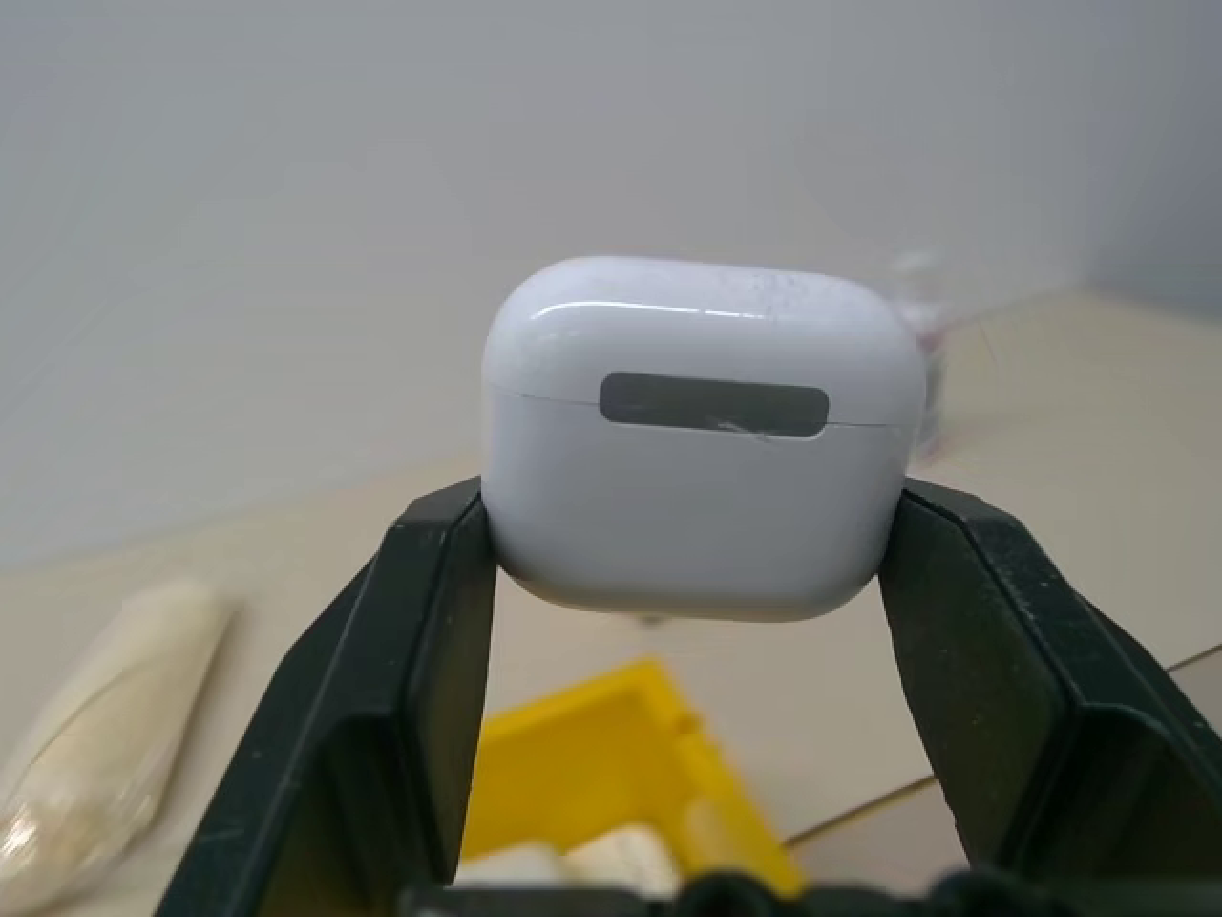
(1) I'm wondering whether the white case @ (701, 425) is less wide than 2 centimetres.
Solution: No.
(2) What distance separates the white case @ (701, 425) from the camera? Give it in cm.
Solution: 8.1 centimetres.
